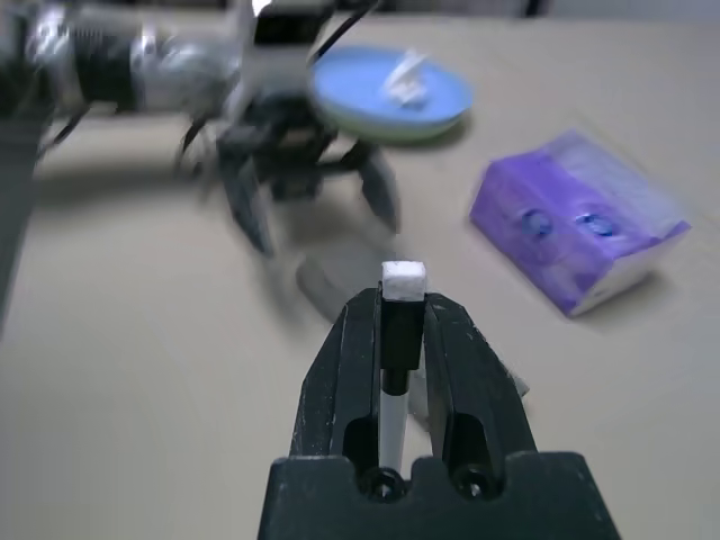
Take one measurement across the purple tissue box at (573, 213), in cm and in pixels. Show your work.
Actual size ~ 10.1 cm
Edges: (521, 269), (622, 163)
Size in pixels = sqrt((622 - 521)**2 + (269 - 163)**2) = 146 px
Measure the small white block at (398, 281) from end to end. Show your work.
Actual size ~ 1.1 cm
Edges: (383, 281), (425, 281)
Size in pixels = 425 - 383 = 42 px
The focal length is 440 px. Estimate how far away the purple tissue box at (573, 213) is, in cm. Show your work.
Distance = focal length * actual size / size in pixels = 440 * 10.1 / 146 = 30.4 cm
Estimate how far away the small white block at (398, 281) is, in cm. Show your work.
Distance = focal length * actual size / size in pixels = 440 * 1.1 / 42 = 11.5 cm
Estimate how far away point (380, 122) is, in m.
0.433
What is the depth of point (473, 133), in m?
0.503
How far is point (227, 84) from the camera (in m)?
0.316
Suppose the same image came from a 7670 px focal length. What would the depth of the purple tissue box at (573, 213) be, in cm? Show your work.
Distance = focal length * actual size / size in pixels = 7670 * 10.1 / 146 = 530.6 cm
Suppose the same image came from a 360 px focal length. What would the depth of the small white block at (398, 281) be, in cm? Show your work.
Distance = focal length * actual size / size in pixels = 360 * 1.1 / 42 = 9.4 cm
